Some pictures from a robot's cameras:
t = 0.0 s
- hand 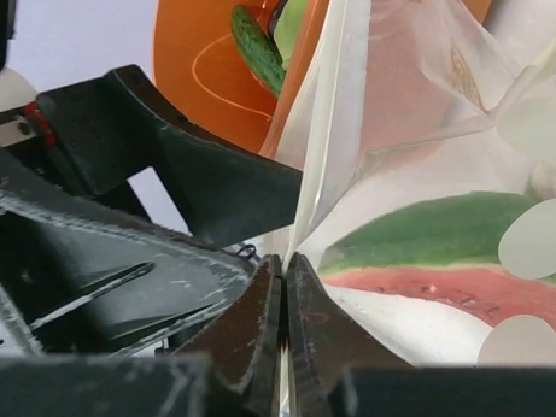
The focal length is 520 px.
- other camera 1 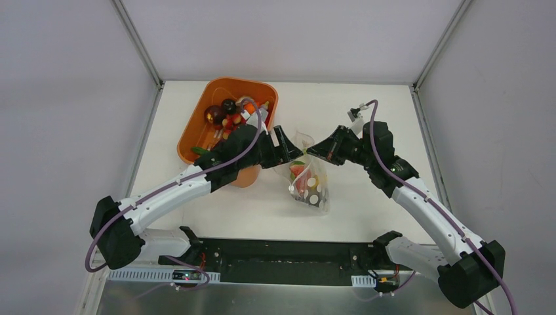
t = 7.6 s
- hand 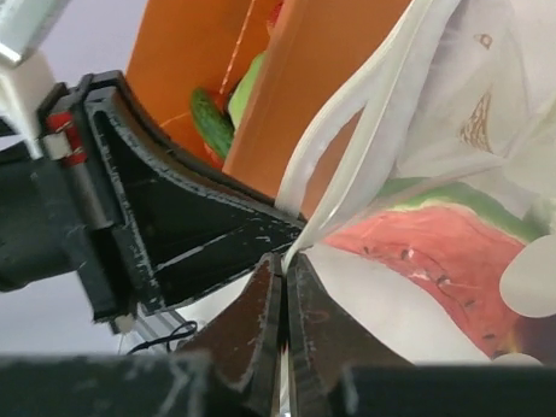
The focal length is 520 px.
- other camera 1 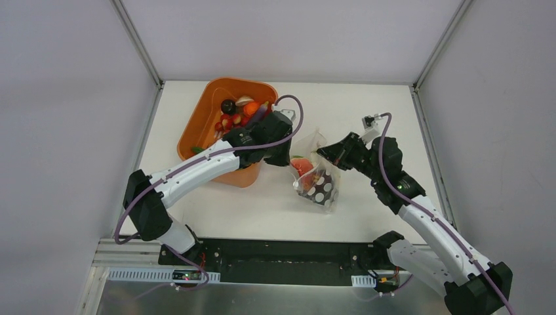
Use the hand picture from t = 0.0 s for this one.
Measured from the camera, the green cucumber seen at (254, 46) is 46.8 centimeters away.
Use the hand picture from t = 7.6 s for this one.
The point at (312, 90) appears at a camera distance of 33.1 centimeters.
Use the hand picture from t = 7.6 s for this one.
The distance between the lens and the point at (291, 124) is 33.2 centimeters.
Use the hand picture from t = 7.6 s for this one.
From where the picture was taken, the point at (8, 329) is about 78.3 centimeters away.
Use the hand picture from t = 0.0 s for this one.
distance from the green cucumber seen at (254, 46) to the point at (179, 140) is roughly 25.3 centimeters
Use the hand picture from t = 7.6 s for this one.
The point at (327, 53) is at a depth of 32.5 centimeters.
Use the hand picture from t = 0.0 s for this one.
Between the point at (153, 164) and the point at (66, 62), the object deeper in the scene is the point at (66, 62).
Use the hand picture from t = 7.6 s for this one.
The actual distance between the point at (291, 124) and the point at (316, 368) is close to 27.1 centimeters.
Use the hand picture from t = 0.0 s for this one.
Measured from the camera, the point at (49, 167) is 22.6 centimeters away.
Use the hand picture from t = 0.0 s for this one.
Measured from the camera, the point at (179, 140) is 24.5 centimeters away.
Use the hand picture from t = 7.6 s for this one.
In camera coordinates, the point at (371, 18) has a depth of 33.3 centimeters.
